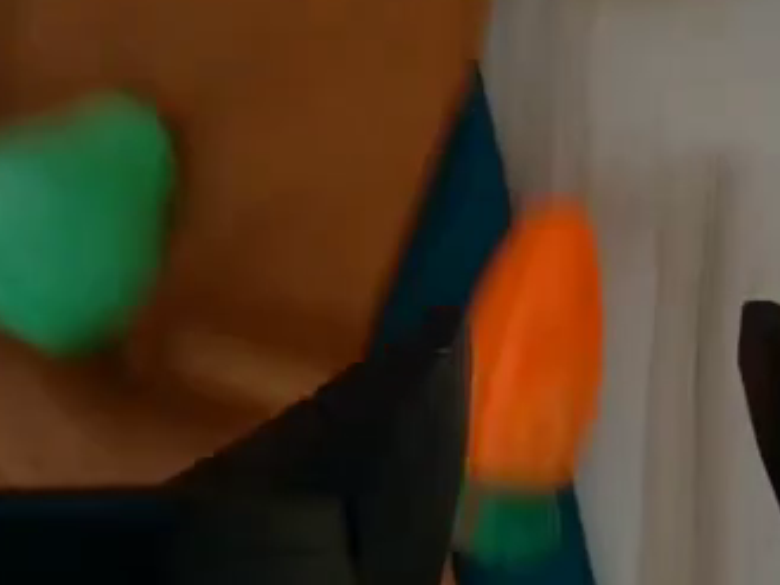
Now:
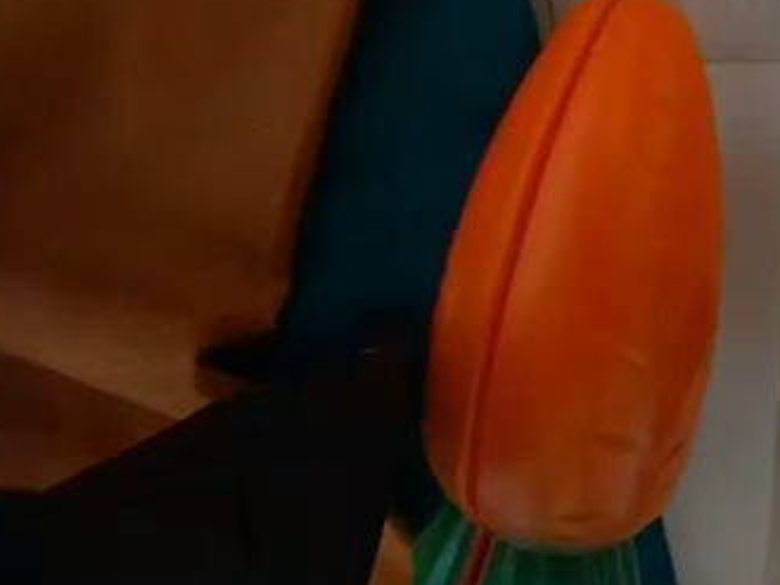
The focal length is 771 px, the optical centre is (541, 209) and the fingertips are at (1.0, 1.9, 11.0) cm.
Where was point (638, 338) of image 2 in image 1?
[559, 382]
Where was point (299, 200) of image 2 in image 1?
[386, 303]
